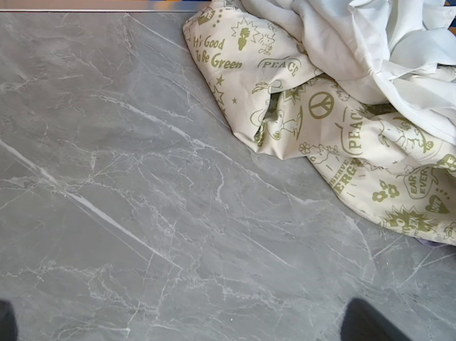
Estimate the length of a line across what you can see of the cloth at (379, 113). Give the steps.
True size ≈ 25.6 cm
Edges: (334, 188), (445, 5)
Size in the image = √((445 − 334)² + (188 − 5)²) = 214 px
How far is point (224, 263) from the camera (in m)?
0.349
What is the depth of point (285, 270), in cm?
36.5
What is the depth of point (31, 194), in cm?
32.5
